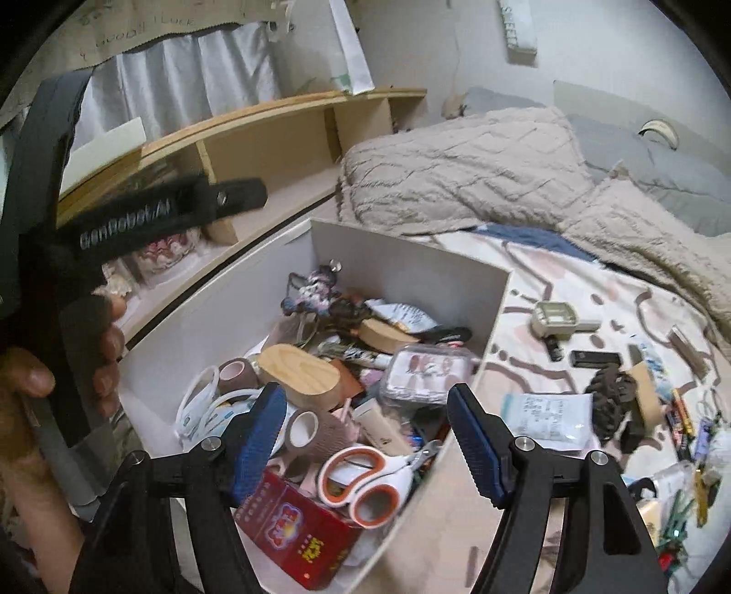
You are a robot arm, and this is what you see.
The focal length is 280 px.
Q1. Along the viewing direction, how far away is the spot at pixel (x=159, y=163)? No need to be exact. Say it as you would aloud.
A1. Sixteen inches.

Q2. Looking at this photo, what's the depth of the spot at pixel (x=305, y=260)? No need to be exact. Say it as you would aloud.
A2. Fifteen inches.

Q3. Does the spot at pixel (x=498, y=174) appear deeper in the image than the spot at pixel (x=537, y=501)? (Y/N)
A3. Y.

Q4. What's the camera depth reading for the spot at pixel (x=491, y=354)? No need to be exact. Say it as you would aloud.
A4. Twelve inches.

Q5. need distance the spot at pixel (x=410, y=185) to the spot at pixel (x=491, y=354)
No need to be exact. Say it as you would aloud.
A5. Fourteen inches.

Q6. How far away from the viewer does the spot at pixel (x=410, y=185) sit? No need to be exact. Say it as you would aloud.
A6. Twenty inches.

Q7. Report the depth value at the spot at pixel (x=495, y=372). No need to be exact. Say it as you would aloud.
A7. Twelve inches.

